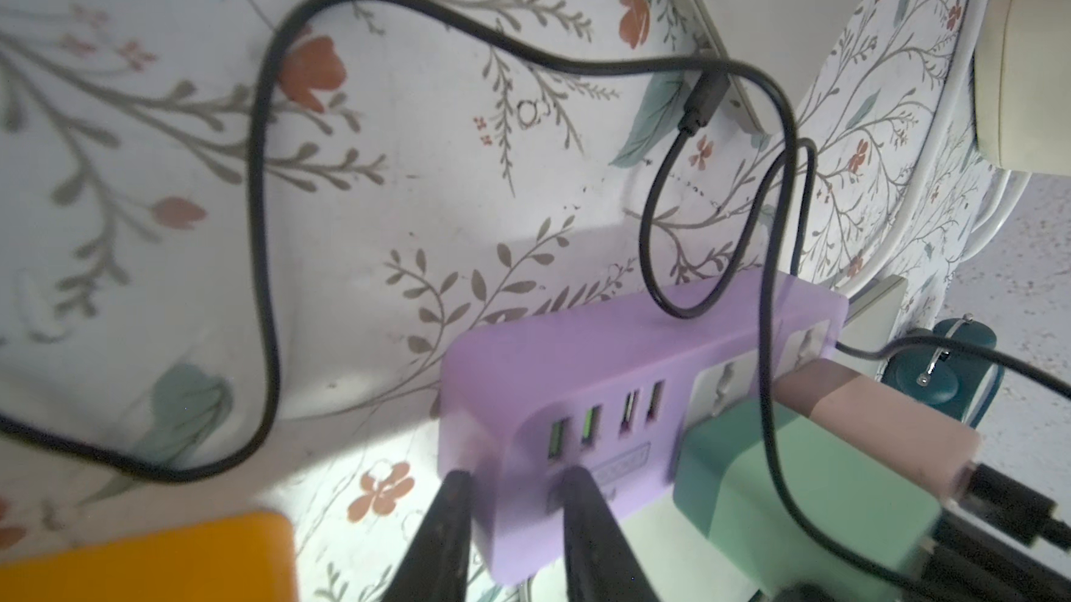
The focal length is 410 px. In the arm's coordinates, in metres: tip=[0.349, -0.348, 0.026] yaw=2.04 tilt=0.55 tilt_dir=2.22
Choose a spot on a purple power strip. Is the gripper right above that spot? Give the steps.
Purple power strip: at (545, 369)
Where the gripper would land: (528, 489)
Offset right in the image ≈ 0.006 m
Offset up in the image ≈ 0.028 m
Image right, in the arm's axes = (cos(yaw), sin(yaw)) = (cos(2.04), sin(2.04)) = (-0.452, 0.892)
Image up, in the arm's axes = (-sin(yaw), cos(yaw)) = (-0.892, -0.452)
Move = offset right × image right + offset up × image up = 0.006 × (-0.452, 0.892) + 0.028 × (-0.892, -0.452) = (-0.028, -0.007) m
Target = tip + move = (0.349, -0.348) + (-0.028, -0.007) = (0.321, -0.355) m
Length of the move = √((-0.028)² + (-0.007)²) = 0.029 m
Lined up (within 0.02 m)? 0.029 ≥ 0.02, so no
